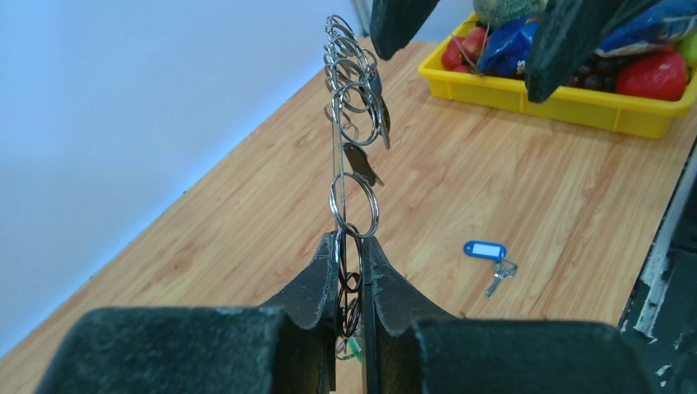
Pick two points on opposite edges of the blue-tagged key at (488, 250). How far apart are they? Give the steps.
Real size: about 4.7 cm
Endpoints: (464, 246), (505, 253)
Apparent size = sqrt((505 - 464)^2 + (253 - 246)^2) = 42 px
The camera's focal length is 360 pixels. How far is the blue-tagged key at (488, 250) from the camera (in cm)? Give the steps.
Depth = focal length * real size / apparent size = 360 * 4.7 / 42 = 40.3 cm
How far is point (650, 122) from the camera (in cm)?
42.7
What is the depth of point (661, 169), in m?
0.416
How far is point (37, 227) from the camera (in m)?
0.577
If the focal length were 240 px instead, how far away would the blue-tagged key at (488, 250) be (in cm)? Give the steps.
Depth = focal length * real size / apparent size = 240 * 4.7 / 42 = 26.9 cm
